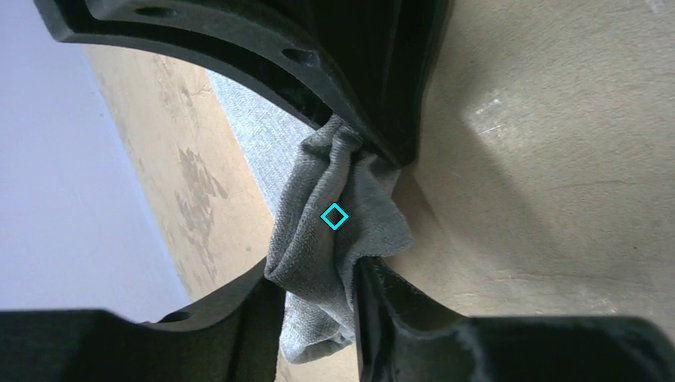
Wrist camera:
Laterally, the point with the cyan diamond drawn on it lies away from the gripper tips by 0.5 centimetres right.
